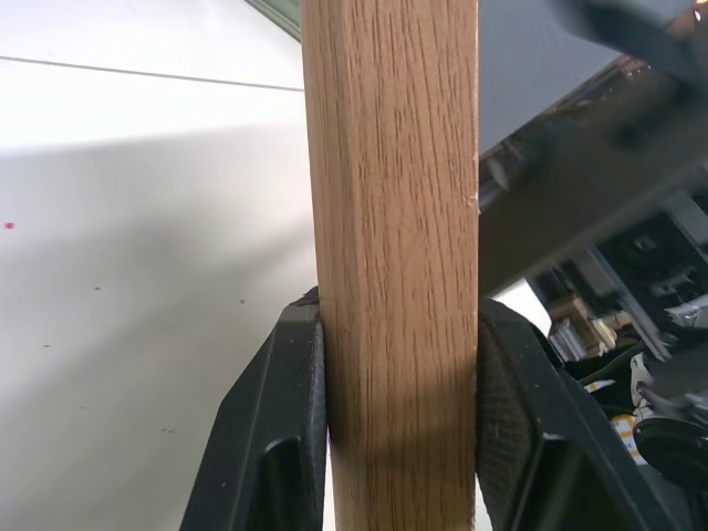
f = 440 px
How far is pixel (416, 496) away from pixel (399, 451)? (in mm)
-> 10 millimeters
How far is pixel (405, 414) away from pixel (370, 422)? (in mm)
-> 6 millimeters
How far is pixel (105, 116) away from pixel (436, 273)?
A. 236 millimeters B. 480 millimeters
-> A.
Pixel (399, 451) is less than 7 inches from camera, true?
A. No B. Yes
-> B.
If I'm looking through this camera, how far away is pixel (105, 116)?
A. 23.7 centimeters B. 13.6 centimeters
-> A.
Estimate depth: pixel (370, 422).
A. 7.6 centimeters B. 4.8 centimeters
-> A.
